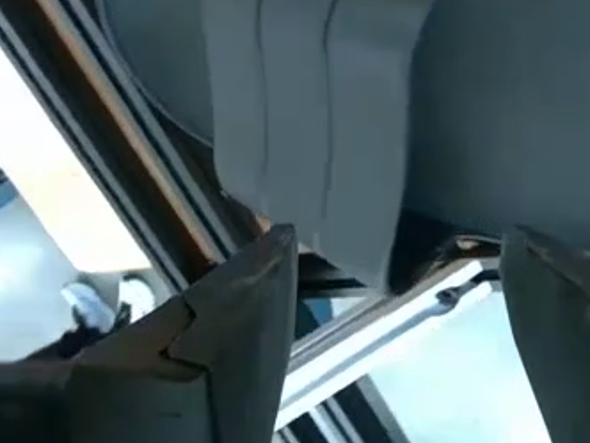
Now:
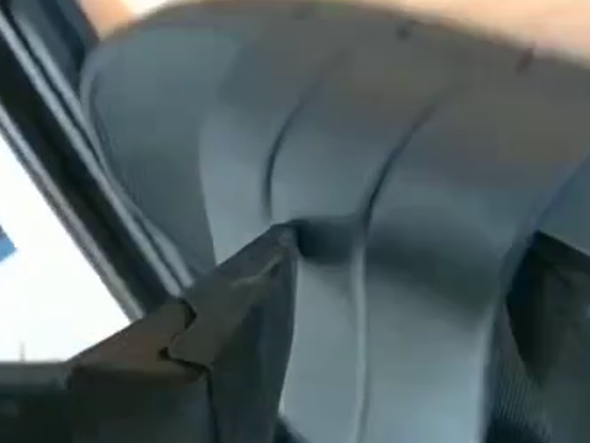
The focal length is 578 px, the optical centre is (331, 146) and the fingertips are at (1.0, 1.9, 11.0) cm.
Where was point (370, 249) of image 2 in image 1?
[330, 74]
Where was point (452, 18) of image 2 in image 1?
out of view
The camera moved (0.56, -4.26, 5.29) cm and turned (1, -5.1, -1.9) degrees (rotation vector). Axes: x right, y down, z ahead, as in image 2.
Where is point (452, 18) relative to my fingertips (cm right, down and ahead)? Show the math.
Same point in image 1: out of view, so can't triangulate
Depth ≈ 13.3 cm
Right of the camera = (x − centre x) × depth / focal length = (452 − 331) × 13.3 / 578 = 2.8 cm
Down from the camera = (y − centre y) × depth / focal length = (18 − 146) × 13.3 / 578 = -2.9 cm
From the fingertips = (right, down, depth) − fingertips = (2.8, -2.9, 13.3) − (1.0, 1.9, 11.0) = (1.8, -4.8, 2.3) cm
If I closed now, would that point be between the fingertips? no
